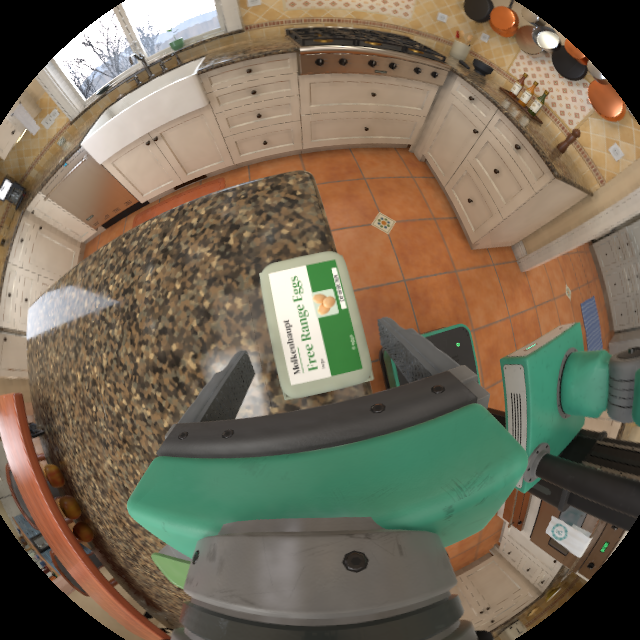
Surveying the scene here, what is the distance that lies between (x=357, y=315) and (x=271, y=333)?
88 mm

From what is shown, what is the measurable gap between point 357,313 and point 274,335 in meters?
0.09

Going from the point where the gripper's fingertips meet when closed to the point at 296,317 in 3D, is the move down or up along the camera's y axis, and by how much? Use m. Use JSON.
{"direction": "up", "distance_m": 0.026}

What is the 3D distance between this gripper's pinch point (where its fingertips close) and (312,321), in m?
0.04

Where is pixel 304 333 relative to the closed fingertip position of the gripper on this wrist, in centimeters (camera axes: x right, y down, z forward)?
(-1.0, -1.0, 3.6)

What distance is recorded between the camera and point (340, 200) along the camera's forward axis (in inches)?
52.64

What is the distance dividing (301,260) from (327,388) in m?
0.13

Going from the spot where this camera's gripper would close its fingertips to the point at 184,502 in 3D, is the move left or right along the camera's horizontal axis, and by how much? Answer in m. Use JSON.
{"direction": "left", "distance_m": 0.030}

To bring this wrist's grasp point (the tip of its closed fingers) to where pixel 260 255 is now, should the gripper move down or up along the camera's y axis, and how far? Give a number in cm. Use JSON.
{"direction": "up", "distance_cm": 11.6}

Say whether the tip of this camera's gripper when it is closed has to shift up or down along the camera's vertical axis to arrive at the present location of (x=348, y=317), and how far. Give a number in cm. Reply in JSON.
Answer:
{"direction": "up", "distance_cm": 2.6}

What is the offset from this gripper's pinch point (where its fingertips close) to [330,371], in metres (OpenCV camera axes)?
(0.015, 0.027, 0.031)

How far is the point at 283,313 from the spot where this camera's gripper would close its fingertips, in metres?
0.06

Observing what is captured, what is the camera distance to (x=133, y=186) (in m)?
1.04

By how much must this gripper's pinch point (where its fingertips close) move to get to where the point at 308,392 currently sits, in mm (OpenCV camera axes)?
(-6, 48, 29)

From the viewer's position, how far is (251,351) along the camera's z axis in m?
0.29

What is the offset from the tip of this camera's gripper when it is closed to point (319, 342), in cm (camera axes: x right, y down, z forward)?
(0.5, -0.1, 3.5)

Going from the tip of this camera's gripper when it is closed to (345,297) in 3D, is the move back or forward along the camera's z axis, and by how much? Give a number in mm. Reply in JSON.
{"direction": "forward", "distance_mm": 42}

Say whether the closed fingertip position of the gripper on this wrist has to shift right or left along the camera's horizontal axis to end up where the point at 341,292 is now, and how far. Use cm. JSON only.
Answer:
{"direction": "right", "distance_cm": 2.7}

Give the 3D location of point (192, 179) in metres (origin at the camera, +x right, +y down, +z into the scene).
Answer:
(-0.991, -1.092, 1.319)

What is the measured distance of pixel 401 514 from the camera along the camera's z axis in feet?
0.10
